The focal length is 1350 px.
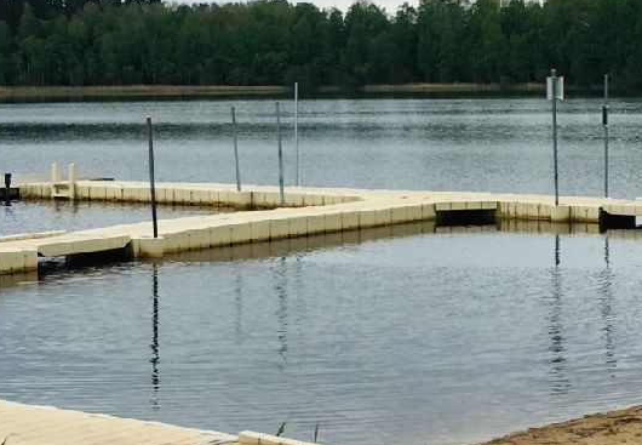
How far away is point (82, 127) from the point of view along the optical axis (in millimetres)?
78021

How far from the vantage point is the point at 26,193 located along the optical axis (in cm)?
3295

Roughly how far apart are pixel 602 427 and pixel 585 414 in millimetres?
1042

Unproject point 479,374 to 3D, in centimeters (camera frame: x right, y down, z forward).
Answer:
(146, 139, 1260)

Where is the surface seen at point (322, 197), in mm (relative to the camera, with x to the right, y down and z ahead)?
(42, -530, 27856)

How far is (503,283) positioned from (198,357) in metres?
5.84

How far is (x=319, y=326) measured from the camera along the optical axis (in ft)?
50.2

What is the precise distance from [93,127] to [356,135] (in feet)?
63.8

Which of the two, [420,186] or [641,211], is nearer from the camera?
[641,211]

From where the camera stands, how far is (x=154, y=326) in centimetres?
1560

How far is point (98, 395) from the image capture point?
12.1 meters

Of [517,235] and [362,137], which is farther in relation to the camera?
[362,137]

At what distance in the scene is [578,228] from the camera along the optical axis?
2441cm

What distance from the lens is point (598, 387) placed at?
1203 centimetres

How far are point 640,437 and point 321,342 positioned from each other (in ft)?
18.1

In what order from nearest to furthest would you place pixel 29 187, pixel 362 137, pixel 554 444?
pixel 554 444 < pixel 29 187 < pixel 362 137

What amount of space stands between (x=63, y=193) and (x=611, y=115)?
50315 millimetres

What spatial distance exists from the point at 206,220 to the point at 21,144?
40595mm

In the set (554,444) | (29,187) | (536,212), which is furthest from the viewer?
(29,187)

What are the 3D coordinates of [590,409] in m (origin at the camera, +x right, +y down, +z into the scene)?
(2.21, 1.52, 11.18)

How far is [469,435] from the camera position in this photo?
10.3 metres

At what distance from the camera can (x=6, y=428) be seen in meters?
9.23

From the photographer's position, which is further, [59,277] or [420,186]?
[420,186]
